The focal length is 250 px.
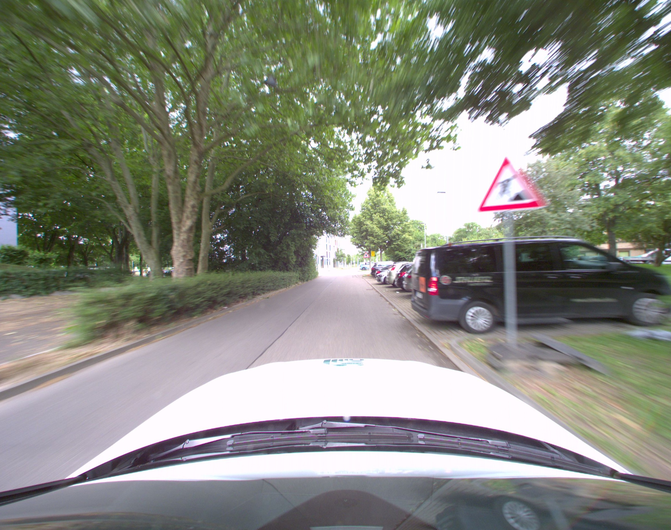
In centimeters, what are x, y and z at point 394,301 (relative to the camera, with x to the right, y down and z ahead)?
(212, 146, 974)

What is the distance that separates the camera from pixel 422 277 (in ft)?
18.3

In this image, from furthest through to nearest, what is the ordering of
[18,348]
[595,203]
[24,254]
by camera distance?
[24,254] → [595,203] → [18,348]

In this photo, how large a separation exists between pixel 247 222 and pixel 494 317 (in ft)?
41.7

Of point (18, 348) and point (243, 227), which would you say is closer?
point (18, 348)

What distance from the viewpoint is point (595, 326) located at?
4822 mm

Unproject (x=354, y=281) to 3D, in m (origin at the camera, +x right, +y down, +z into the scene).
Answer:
(1.23, 1.57, 21.95)

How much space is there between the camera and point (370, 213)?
99.4ft

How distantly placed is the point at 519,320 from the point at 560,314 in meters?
0.96

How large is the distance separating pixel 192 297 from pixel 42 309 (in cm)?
721

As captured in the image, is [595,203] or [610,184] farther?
[610,184]

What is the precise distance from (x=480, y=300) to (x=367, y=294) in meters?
7.51

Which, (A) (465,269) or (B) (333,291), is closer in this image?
(A) (465,269)

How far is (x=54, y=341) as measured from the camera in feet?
16.2

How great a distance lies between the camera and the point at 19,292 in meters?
12.5

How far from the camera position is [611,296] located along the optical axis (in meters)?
4.95

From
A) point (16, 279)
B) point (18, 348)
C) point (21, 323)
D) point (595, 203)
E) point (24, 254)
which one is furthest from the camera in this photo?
point (24, 254)

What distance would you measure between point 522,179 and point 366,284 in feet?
49.8

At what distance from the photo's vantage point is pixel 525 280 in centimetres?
502

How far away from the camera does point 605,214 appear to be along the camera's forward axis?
885 inches

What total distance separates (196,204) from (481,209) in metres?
9.19

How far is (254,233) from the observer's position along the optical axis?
15.9 meters

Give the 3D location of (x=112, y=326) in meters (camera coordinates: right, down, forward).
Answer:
(-4.45, 1.22, 4.90)
